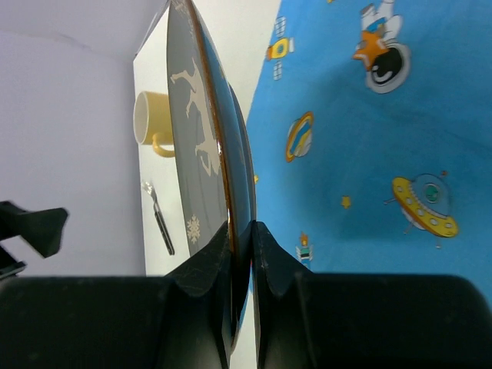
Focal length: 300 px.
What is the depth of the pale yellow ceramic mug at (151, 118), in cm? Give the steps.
True span: about 8.9 cm
Opposite edges: (149, 91), (155, 151)
Span in pixels = sqrt((155 - 149)^2 + (151 - 91)^2) = 60 px
Depth = focal length * true span / span in pixels = 300 * 8.9 / 60 = 44.5 cm
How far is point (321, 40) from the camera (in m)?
0.291
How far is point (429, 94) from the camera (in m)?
0.210
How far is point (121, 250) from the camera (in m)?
0.820
